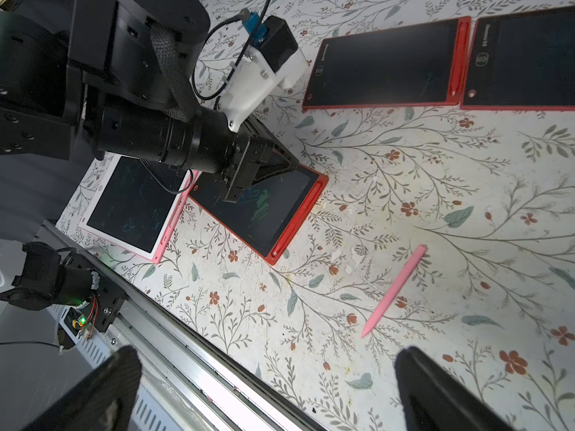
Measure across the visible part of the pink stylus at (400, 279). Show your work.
True span ~ 12.1 cm
Edge pixels: (362, 337), (424, 245)
Span in pixels = sqrt((424 - 362)**2 + (337 - 245)**2) = 111 px
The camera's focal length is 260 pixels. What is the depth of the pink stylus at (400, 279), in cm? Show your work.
Depth = focal length * true span / span in pixels = 260 * 12.1 / 111 = 28.3 cm
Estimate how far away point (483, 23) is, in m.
0.358
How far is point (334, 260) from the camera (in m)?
0.339
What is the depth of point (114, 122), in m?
0.189
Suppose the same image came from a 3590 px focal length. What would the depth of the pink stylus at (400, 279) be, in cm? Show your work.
Depth = focal length * true span / span in pixels = 3590 * 12.1 / 111 = 391.3 cm
